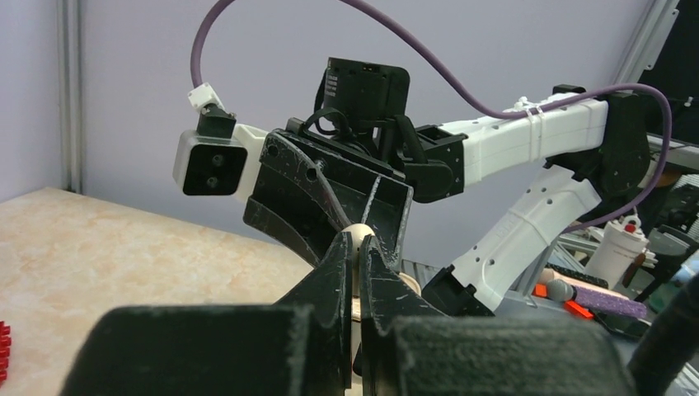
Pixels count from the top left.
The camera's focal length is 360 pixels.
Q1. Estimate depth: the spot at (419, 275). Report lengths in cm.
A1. 76.7

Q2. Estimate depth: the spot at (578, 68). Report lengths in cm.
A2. 66.1

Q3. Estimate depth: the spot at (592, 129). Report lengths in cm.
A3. 38.6

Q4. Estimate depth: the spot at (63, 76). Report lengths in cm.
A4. 68.7

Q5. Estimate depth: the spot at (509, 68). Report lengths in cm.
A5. 66.7

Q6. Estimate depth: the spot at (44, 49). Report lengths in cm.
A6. 64.1

